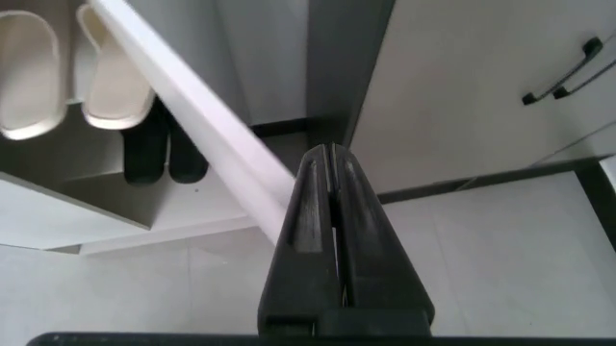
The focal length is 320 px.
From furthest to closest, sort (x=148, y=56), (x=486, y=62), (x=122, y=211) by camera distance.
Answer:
(x=122, y=211)
(x=486, y=62)
(x=148, y=56)

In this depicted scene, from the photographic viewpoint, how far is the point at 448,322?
919mm

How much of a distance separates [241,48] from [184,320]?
0.78 meters

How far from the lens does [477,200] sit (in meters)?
1.03

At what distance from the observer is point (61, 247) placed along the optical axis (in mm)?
883

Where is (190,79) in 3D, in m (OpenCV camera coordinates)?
(-0.059, -0.046, 0.162)

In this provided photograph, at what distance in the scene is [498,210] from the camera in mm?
1024

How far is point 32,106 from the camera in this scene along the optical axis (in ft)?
1.28

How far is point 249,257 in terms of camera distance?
3.215 ft

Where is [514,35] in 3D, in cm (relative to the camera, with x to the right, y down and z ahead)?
(23.2, -15.0, 35.2)

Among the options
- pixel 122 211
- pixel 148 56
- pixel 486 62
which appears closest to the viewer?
pixel 148 56

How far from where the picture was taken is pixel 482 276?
96.1 cm

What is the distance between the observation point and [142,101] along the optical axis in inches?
15.62

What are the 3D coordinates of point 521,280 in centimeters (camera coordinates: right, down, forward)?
(65.5, 33.7, 95.9)

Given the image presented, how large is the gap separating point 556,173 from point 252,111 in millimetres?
1020

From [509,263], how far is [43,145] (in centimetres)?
125.9

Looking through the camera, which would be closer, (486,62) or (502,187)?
(486,62)

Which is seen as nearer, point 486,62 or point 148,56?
point 148,56

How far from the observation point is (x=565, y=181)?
105.3cm

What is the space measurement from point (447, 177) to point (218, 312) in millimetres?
758

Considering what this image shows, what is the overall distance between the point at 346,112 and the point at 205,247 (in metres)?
0.72

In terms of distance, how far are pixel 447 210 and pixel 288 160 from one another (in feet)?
1.78

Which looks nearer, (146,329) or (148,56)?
(148,56)
